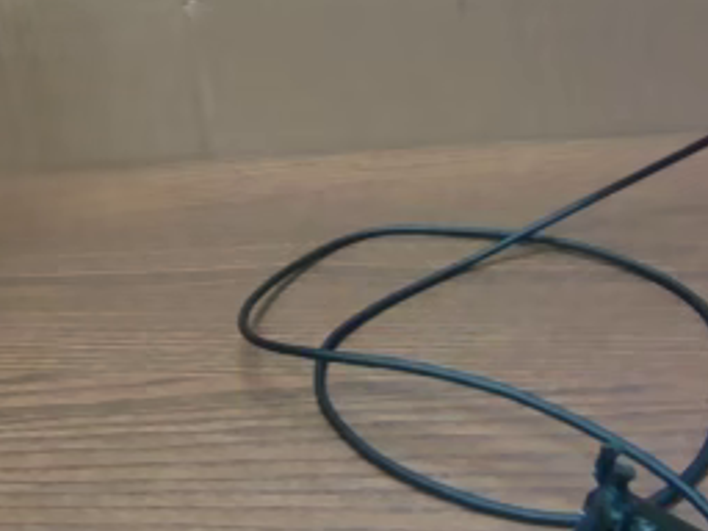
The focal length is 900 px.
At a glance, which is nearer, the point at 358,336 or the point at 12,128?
the point at 358,336

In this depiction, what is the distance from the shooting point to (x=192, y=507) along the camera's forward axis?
1.155 ft

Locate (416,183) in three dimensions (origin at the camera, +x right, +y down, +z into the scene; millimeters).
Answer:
(36, -51, 582)

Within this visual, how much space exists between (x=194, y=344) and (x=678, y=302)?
8.78 inches

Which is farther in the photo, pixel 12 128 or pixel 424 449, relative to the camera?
pixel 12 128

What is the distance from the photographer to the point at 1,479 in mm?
365

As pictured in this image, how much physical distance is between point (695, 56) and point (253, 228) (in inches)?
11.30

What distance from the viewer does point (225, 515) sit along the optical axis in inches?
13.69

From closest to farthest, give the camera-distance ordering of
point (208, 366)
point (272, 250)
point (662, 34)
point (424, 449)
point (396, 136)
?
point (424, 449) → point (208, 366) → point (272, 250) → point (662, 34) → point (396, 136)

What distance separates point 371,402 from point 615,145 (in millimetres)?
287

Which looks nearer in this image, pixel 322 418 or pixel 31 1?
pixel 322 418

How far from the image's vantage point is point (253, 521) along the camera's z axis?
1.131 feet

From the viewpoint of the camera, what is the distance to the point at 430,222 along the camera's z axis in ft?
1.76

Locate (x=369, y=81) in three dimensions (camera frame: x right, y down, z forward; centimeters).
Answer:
(0.8, -12.3, 61.3)

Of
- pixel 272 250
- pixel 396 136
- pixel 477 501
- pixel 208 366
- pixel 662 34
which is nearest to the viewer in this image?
pixel 477 501

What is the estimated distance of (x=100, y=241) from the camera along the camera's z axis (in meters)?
0.55

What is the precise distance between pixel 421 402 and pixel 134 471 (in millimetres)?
125

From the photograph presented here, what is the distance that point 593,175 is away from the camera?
571 mm

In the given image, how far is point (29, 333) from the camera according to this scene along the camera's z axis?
0.46 metres

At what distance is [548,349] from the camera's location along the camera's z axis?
0.43 metres

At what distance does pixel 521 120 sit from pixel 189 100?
0.22 meters

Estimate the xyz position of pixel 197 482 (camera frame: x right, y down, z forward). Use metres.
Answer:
(-0.063, 0.088, 0.364)

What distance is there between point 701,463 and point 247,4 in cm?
38.3
